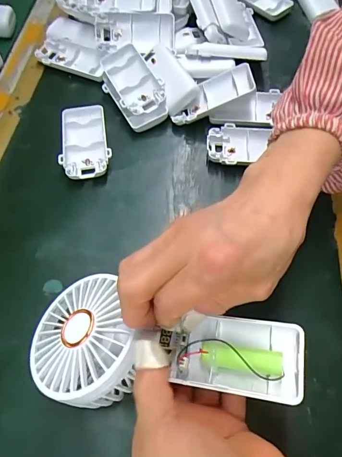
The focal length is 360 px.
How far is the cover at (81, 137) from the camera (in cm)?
38.1
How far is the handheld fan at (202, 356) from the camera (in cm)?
23.5
